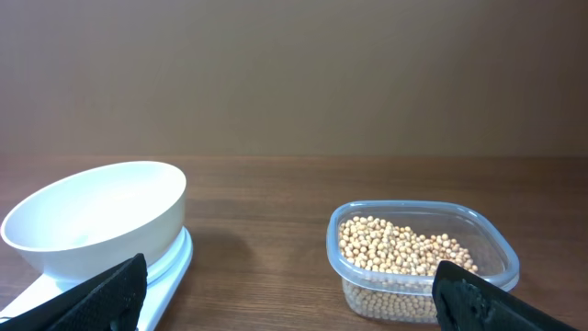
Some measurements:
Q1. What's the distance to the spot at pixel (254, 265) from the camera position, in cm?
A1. 35 cm.

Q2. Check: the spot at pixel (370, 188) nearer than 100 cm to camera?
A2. Yes.

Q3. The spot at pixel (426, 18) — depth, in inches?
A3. 20 in.

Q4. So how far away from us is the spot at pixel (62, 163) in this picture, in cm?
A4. 66 cm.

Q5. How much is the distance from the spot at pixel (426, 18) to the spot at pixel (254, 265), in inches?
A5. 19 in.

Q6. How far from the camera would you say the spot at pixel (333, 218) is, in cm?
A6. 31 cm.

